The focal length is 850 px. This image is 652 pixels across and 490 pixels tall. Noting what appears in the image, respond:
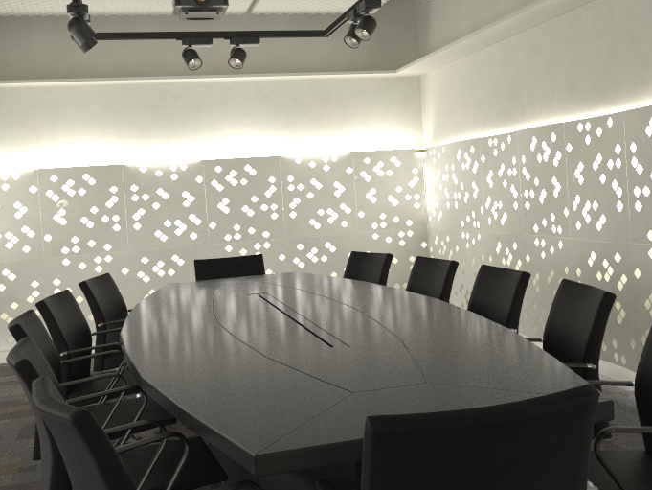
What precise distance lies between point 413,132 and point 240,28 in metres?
1.65

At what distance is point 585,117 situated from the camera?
4.55m

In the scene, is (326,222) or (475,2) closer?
(475,2)

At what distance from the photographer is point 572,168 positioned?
4609 mm

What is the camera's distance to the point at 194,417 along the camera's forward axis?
6.09 ft

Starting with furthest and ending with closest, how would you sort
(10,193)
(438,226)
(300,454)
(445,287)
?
(438,226) > (10,193) > (445,287) > (300,454)

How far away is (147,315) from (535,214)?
2592 millimetres

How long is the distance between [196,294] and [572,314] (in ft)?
6.52

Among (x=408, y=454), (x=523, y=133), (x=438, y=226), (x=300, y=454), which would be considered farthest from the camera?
(x=438, y=226)

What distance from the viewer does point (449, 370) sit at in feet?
6.86

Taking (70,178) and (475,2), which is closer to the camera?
(475,2)

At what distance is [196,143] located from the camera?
22.0 feet

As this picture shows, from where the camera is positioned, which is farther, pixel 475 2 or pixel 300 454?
pixel 475 2

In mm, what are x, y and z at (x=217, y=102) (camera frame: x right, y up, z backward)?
(-849, 1125, -6721)

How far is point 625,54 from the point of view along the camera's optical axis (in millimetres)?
4123

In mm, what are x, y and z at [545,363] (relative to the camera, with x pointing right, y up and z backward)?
(542, -294, -2081)

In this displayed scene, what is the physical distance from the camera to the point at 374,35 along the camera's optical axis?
275 inches

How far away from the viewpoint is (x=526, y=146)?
510cm

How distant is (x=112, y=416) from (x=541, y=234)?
2.97m

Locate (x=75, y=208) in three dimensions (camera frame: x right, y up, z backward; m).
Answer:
(-1.84, 0.27, -6.39)

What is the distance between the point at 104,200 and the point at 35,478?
3092 mm

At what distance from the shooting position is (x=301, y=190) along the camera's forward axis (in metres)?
6.76

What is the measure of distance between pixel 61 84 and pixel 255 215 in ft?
5.64
